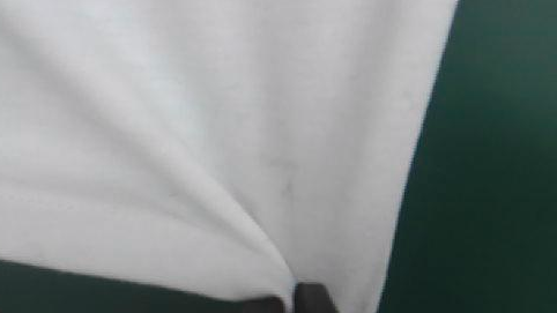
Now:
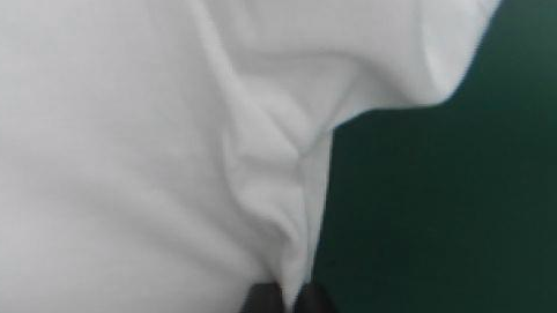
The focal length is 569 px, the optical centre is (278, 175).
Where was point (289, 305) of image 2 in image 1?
on the gripper
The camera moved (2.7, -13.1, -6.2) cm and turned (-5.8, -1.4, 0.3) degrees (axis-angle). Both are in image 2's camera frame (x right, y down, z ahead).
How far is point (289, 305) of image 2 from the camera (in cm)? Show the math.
In image 1: it moves with the camera, so can't triangulate
Depth by eye: about 10.8 cm
